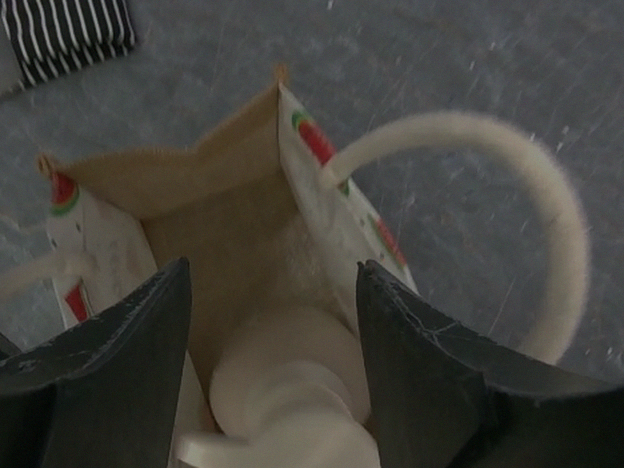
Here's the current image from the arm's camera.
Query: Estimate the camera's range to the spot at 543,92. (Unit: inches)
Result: 16.3 inches
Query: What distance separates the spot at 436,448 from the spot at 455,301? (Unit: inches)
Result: 12.6 inches
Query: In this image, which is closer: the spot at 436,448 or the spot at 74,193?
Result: The spot at 436,448
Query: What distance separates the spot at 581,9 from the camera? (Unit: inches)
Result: 16.8 inches
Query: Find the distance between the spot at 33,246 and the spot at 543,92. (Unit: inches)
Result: 16.1 inches
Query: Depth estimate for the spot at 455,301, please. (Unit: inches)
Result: 15.2 inches
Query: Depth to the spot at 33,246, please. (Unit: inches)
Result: 14.8 inches
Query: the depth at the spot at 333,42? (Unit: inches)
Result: 16.2 inches
